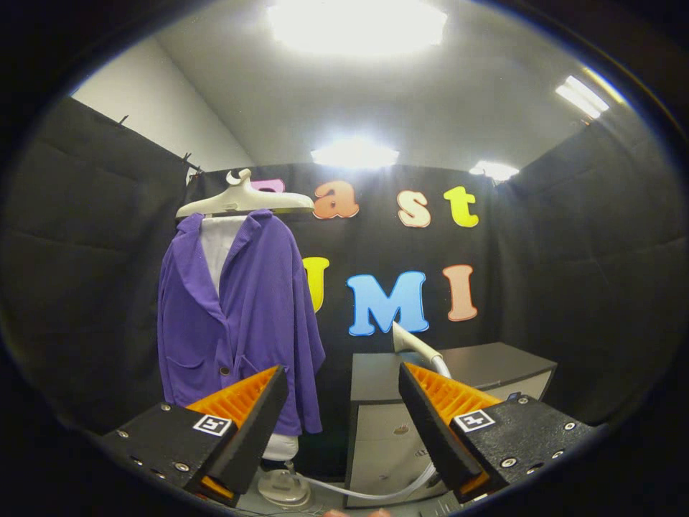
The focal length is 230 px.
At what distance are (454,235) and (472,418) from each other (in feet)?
3.83

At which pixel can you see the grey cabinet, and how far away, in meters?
(469, 373), 0.454 meters

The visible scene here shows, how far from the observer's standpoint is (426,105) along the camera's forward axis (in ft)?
6.36

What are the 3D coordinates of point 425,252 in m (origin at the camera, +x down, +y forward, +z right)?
(-0.035, 1.061, 0.383)

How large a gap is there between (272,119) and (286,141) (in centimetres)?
47.8

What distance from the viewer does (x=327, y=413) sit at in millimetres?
820

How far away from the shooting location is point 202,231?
486 mm

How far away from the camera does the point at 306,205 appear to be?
53.2 cm

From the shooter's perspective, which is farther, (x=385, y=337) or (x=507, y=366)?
(x=385, y=337)

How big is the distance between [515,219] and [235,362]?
1384 mm

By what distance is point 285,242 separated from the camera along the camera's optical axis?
48.3 cm

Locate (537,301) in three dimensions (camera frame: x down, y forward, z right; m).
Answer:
(0.218, 0.818, 0.920)

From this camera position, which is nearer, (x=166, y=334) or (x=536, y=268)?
(x=166, y=334)

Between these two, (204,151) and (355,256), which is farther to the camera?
(204,151)

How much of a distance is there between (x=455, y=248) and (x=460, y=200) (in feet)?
1.09

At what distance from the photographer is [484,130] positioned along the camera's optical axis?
2125mm

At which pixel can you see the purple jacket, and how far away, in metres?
(240, 316), 0.417 metres

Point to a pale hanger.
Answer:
(243,199)

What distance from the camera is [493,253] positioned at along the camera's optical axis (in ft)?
3.44

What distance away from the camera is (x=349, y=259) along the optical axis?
1.04 m
